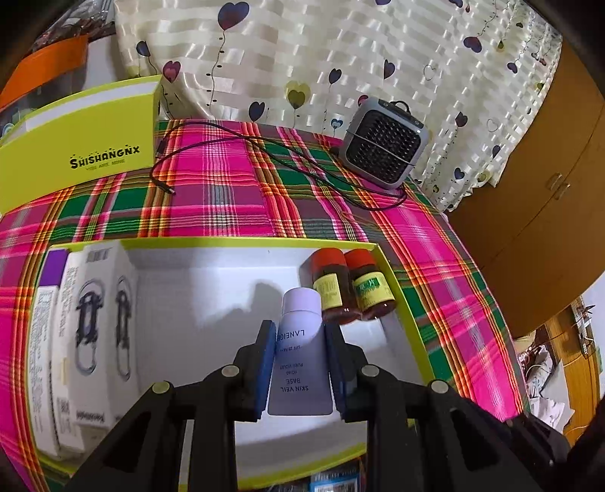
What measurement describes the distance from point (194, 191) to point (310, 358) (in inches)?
8.07

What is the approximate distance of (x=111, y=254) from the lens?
0.340 feet

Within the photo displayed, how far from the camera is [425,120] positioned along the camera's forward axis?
59.5 centimetres

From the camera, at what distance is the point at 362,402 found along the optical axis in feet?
0.221

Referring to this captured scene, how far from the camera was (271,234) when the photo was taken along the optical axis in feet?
0.713

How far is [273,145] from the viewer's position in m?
0.330

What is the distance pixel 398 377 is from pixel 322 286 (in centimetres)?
10.4

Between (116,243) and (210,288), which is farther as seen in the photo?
(210,288)

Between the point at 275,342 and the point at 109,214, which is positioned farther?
the point at 109,214

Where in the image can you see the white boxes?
(82, 333)

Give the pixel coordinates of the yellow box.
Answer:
(79,144)

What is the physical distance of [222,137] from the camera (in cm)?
30.4

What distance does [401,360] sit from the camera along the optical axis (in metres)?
0.172

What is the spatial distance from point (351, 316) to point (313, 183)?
0.195m

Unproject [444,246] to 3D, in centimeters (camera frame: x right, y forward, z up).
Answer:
(23.4, 32.4, 3.0)

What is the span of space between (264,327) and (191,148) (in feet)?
0.912

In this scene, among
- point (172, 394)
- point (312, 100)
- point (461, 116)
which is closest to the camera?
point (172, 394)

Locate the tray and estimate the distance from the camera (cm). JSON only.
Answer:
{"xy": [392, 340], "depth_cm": 18.4}

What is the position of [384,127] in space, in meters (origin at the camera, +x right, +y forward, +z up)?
(0.126, 0.283, 0.204)

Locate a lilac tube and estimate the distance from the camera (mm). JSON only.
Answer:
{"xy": [301, 352], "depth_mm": 103}

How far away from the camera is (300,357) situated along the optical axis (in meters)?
0.101
